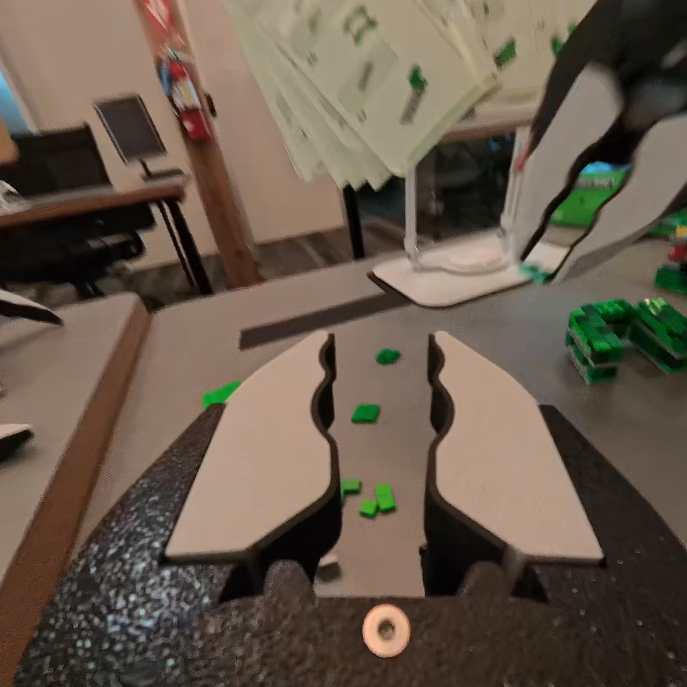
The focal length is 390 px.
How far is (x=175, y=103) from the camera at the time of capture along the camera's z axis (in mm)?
2011

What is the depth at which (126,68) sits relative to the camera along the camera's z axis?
10.087ft

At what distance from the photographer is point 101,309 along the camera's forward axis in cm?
47.2

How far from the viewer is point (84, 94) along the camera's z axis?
308.6 cm

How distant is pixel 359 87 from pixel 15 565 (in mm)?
376

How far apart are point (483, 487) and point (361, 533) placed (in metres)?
0.135

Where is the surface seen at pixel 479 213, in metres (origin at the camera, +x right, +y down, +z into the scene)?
(1.149, -1.053, 3.117)

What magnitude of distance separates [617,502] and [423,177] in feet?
10.950

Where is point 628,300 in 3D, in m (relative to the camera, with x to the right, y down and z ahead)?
(0.271, -0.040, 0.337)

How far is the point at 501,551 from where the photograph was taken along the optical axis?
5.9 cm

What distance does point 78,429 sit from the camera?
263mm

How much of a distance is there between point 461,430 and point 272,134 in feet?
12.718

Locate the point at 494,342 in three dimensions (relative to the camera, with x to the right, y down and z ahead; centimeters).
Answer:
(13.2, 0.0, 31.6)

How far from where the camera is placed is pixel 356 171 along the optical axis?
349 mm

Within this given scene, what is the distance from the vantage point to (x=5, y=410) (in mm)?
299

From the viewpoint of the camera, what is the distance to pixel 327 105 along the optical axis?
0.343 metres
